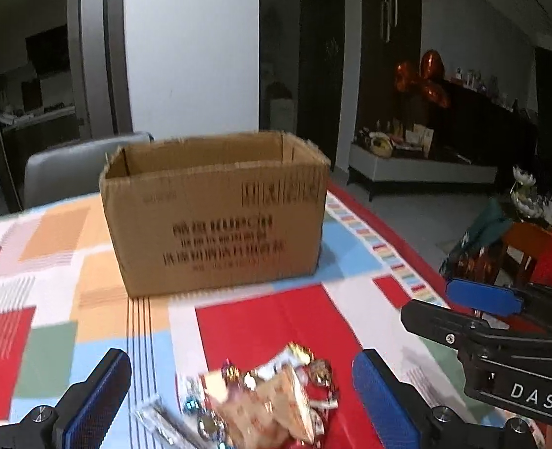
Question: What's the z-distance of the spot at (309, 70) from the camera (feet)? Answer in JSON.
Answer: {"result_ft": 10.1}

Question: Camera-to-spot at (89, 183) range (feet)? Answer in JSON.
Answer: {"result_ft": 2.1}

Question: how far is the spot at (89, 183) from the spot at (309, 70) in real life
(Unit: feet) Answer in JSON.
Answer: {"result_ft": 10.0}

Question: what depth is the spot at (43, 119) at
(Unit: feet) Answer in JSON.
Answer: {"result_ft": 7.8}

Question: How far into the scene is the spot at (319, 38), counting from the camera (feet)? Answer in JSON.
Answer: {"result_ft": 8.9}

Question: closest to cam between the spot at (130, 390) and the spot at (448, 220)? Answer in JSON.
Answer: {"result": "spot at (130, 390)"}

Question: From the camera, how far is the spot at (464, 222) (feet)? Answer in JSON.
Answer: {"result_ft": 7.5}

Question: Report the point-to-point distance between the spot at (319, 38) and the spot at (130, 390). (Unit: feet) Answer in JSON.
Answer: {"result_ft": 10.9}

